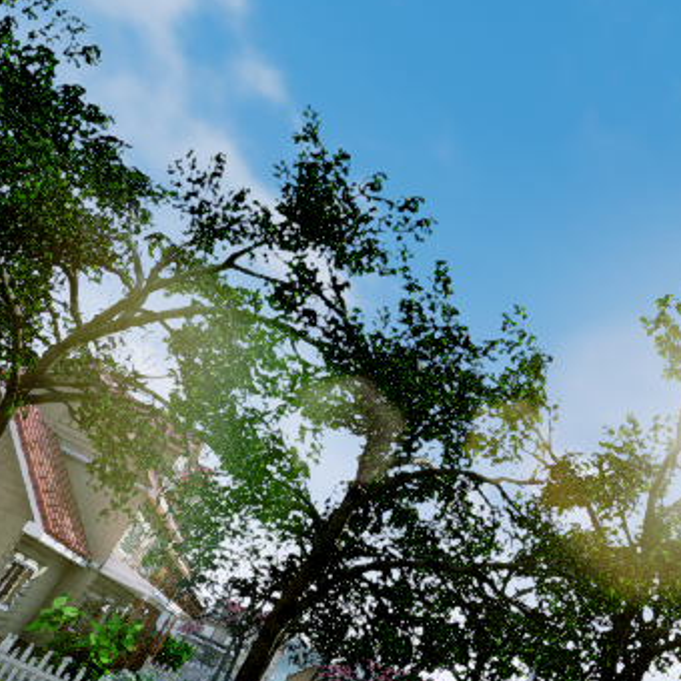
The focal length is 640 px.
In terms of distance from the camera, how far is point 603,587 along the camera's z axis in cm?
992

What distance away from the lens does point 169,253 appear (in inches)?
766

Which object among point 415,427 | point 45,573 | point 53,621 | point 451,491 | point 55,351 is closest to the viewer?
point 415,427

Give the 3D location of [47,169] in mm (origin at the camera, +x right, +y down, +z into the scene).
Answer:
(-4423, -2498, 11419)

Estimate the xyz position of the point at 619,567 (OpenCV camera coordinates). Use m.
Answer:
(4.36, 3.55, 9.01)

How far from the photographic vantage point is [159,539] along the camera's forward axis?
28276mm

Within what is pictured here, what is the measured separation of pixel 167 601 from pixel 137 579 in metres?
3.15

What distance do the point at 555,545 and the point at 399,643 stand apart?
14.4 feet

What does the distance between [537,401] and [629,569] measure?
8846mm

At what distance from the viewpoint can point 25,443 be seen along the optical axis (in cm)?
1892

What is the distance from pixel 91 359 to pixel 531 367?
1244cm

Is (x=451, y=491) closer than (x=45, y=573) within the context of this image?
Yes

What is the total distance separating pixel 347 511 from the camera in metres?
12.6

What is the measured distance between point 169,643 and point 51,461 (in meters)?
22.2

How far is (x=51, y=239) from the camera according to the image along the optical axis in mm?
17295

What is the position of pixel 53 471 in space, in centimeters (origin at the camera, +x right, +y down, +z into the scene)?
(-879, 436, 2134)

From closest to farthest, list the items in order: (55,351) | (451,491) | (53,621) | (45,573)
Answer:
(53,621), (55,351), (451,491), (45,573)

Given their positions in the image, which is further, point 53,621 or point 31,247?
point 31,247

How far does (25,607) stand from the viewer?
66.6 feet

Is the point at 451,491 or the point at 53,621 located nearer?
the point at 53,621

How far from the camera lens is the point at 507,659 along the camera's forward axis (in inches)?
415

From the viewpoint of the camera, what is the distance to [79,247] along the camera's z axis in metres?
18.0

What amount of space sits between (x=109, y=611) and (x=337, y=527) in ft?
58.7
